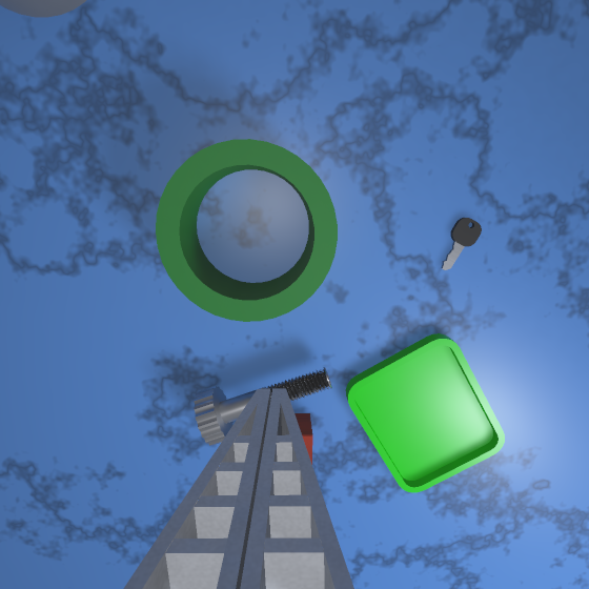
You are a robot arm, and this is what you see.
Q1. camera to the key at x=462, y=239 distance pls
(A) 27.7 cm
(B) 16.2 cm
A1. A

Q2. The surface at x=581, y=244 or the surface at x=250, y=29: which one is nearer the camera?
(A) the surface at x=250, y=29
(B) the surface at x=581, y=244
A2. A

Q3. closest to cam between the surface at x=47, y=515 and the surface at x=81, y=219?
(A) the surface at x=81, y=219
(B) the surface at x=47, y=515
A3. A

Q4. Camera distance of the bolt at x=223, y=412?
(A) 27.8 cm
(B) 12.8 cm
A4. A

Q5. how far away is the tray at x=425, y=413 from the camera in this shot
(A) 142.0 cm
(B) 51.4 cm
(C) 30.9 cm
(D) 85.5 cm
A5. C

Q6. If I'm looking through this camera, how far away is the surface at x=40, y=127?
(A) 62.8 cm
(B) 16.2 cm
(C) 25.5 cm
(D) 40.0 cm
A6. C

Q7. Need depth of the surface at x=301, y=308 from the camera.
(A) 15.4 cm
(B) 28.9 cm
A7. B

Q8. Has the surface at x=501, y=325 got more than 10 cm of space between it and the camera?
(A) No
(B) Yes
A8. B

